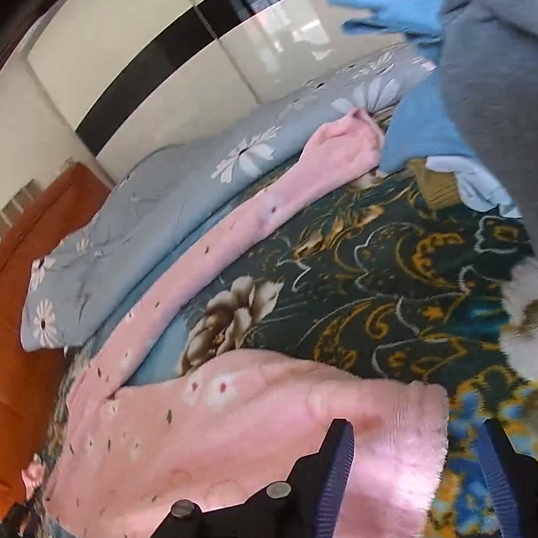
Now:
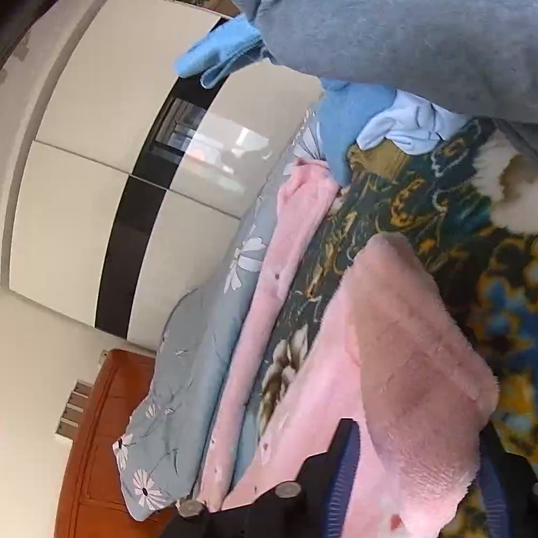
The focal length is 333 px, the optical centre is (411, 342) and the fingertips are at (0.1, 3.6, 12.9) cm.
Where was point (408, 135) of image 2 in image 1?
[475, 188]
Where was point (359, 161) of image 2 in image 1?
[415, 172]
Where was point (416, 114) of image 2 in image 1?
[495, 188]
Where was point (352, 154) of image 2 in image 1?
[413, 163]
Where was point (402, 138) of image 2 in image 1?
[468, 186]
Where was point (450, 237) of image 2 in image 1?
[459, 325]
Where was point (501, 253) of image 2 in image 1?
[491, 375]
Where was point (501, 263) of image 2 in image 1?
[486, 383]
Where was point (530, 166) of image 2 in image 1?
out of view
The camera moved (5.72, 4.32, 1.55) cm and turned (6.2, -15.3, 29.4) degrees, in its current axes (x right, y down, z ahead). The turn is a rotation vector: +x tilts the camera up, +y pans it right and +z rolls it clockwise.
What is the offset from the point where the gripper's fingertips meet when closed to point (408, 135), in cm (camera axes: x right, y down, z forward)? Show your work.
Match in image 1: (475, 188)
Lens distortion: large, but it has little effect on this depth
With the camera's turn undone = (475, 188) rotated by (-6.2, 15.3, -29.4) degrees = (485, 188)
Parallax in x = 485 - 408 = 77 px
Pixels from centre = 485 - 411 = 74 px
Depth = (focal length * move right - pixels from centre * move ahead) / parallax = (333 * 5.72 - 74 * 1.55) / 77 = (1904.76 - 114.7) / 77 = 1790.06 / 77 = 23.2 cm
Right of the camera ≈ -0.3 cm
Down from the camera ≈ -16.9 cm
From the fingertips = (right, down, depth) - fingertips = (-0.3, -16.9, 23.2) - (0.1, 3.6, 12.9) = (-0.4, -20.5, 10.3) cm
Would the fingertips close on that exact spot? no
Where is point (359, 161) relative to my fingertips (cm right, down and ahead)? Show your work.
Match in image 1: (415, 172)
Lens distortion: large, but it has little effect on this depth
With the camera's turn undone = (415, 172) rotated by (-6.2, 15.3, -29.4) degrees = (427, 210)
Parallax in x = 427 - 359 = 68 px
Pixels from centre = 427 - 411 = 16 px
Depth = (focal length * move right - pixels from centre * move ahead) / parallax = (333 * 5.72 - 16 * 1.55) / 68 = (1904.76 - 24.8) / 68 = 1879.96 / 68 = 27.6 cm
Right of the camera ≈ -4.9 cm
Down from the camera ≈ -17.1 cm
From the fingertips = (right, down, depth) - fingertips = (-4.9, -17.1, 27.6) - (0.1, 3.6, 12.9) = (-5.0, -20.7, 14.7) cm
Would the fingertips close on that exact spot? no
